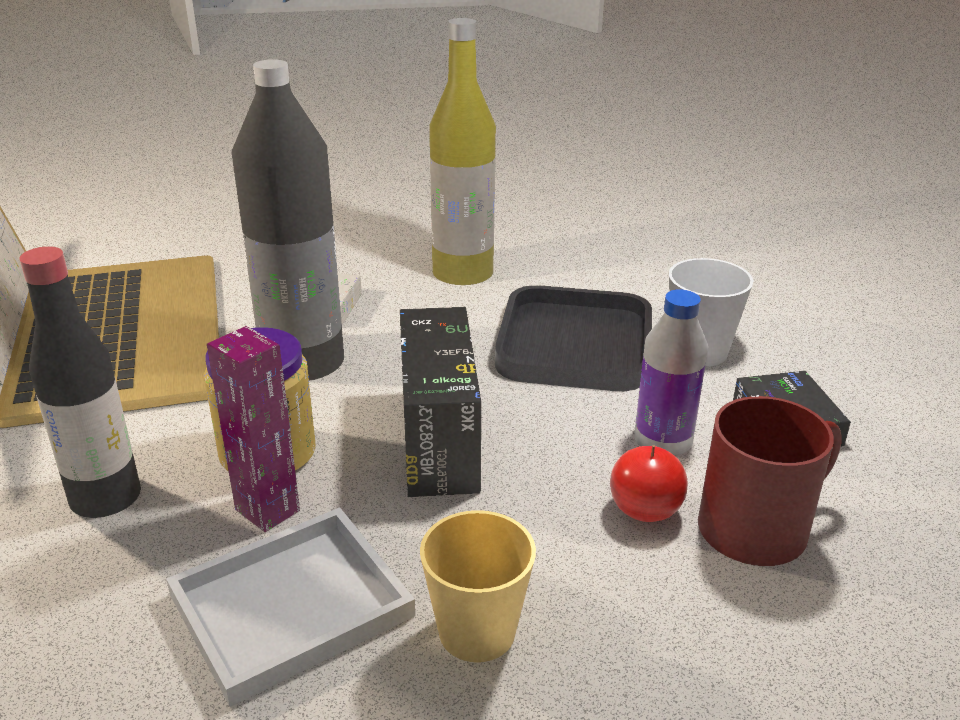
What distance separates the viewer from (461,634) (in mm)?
664

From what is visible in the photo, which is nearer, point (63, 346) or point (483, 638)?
point (483, 638)

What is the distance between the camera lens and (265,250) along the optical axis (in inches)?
35.65

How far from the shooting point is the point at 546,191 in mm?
1409

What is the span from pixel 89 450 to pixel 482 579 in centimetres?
33.4

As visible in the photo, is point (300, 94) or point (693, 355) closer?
point (693, 355)

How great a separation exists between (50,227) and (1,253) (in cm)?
25.0

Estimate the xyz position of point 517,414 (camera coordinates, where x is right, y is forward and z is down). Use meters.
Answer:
(0.037, 0.938, 0.053)

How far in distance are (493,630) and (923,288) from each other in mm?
779

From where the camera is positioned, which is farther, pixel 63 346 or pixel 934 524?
pixel 934 524

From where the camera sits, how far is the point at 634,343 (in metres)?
1.045

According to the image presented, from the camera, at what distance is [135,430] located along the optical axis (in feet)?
2.991

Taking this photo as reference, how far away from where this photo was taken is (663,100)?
5.826 ft

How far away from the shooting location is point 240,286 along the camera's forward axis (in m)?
1.155

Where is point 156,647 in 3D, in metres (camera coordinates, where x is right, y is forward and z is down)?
(-0.234, 0.693, 0.208)

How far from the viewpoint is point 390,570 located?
2.410 ft

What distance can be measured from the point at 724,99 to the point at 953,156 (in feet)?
1.381

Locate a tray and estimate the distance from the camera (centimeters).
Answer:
(288, 603), 72.5 centimeters
